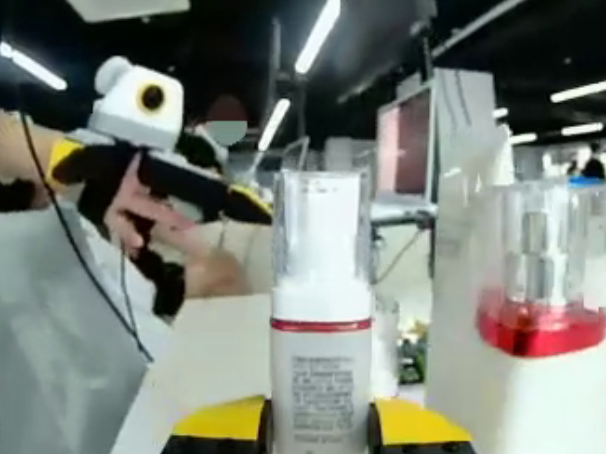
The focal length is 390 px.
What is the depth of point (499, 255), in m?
0.121
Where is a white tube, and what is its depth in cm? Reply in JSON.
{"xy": [465, 259], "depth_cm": 14.2}
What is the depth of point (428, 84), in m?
0.729
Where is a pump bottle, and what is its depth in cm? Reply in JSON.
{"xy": [320, 352], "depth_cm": 9.9}
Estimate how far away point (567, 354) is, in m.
0.088
